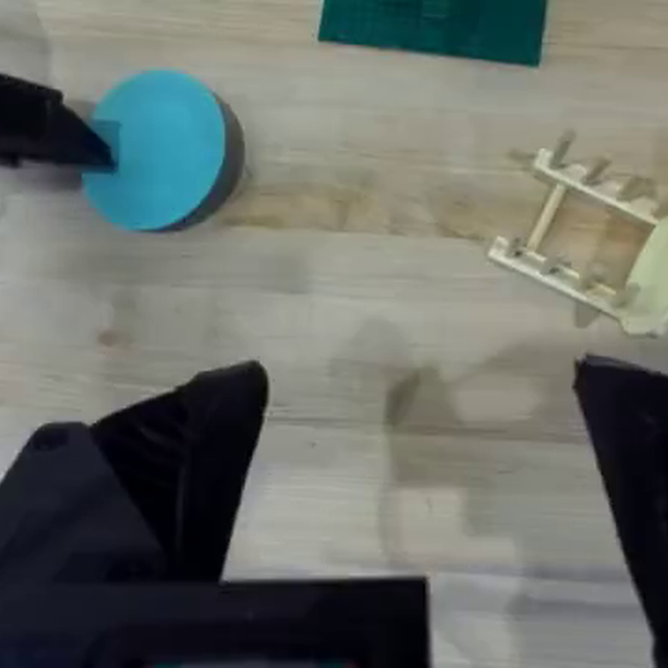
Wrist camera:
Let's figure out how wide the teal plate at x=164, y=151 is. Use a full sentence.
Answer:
The estimated width of the teal plate at x=164, y=151 is 8.4 cm.
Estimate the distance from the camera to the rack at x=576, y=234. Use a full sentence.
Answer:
The photo places the rack at x=576, y=234 at a depth of 46.8 cm.
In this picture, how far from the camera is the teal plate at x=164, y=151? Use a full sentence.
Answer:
Measured from the camera, the teal plate at x=164, y=151 is 46.7 cm away.
